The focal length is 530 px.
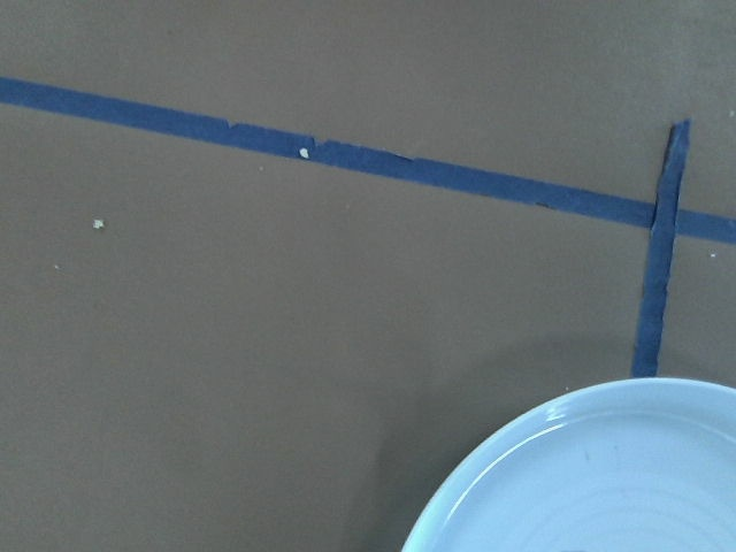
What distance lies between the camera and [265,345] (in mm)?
191

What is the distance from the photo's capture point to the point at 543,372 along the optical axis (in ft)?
0.638

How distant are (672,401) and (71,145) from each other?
0.755ft

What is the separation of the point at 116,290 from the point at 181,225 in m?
0.032

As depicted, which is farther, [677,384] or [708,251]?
[708,251]

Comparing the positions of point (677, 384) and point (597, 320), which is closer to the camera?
point (677, 384)

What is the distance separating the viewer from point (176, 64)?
0.649ft

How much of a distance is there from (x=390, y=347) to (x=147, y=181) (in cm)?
10.6

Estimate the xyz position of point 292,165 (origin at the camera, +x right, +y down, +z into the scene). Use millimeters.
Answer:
(-28, -42, 197)

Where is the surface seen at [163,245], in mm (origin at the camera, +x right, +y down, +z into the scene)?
(-73, -12, 192)

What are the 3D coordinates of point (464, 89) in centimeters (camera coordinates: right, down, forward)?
(3.6, -7.2, 20.2)

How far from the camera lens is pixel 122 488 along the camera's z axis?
0.185 metres

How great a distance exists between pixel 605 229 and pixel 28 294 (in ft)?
0.691

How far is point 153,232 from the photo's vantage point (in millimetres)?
192

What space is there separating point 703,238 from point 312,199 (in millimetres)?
148

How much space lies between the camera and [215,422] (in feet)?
0.616

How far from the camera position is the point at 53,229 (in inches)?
7.50

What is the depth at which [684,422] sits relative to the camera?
18.7 centimetres

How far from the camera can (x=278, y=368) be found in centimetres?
19.0

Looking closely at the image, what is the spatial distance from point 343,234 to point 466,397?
74 millimetres
